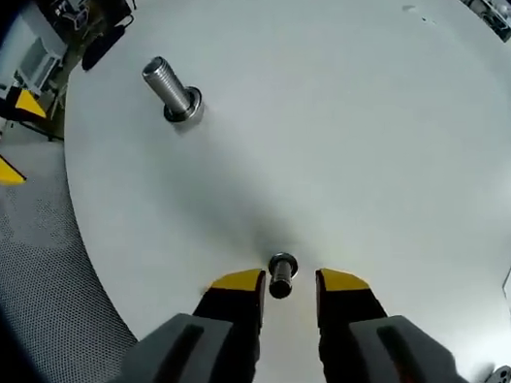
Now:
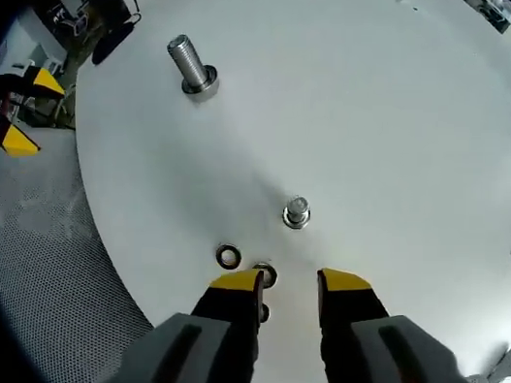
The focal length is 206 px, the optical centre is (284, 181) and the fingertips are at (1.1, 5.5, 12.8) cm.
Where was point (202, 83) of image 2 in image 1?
[185, 110]
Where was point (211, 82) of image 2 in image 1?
[196, 109]
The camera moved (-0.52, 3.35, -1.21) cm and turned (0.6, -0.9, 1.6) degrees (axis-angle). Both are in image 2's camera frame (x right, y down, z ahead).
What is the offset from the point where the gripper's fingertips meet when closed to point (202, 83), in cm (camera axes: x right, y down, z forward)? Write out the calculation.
Match in image 1: (185, 110)
Lens distortion: too large to triangulate
Depth: about 15.8 cm
Right of the camera: about -7.3 cm
Down from the camera: about -8.7 cm
Offset = (right, down, depth) - fingertips = (-7.3, -8.7, 15.8) - (1.1, 5.5, 12.8) = (-8.4, -14.2, 3.0) cm
Between the fingers? no
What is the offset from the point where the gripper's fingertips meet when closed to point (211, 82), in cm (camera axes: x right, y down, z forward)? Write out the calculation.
Match in image 1: (196, 109)
Lens distortion: too large to triangulate
Depth: about 16.0 cm
Right of the camera: about -6.5 cm
Down from the camera: about -8.8 cm
Offset = (right, down, depth) - fingertips = (-6.5, -8.8, 16.0) - (1.1, 5.5, 12.8) = (-7.6, -14.3, 3.2) cm
Between the fingers? no
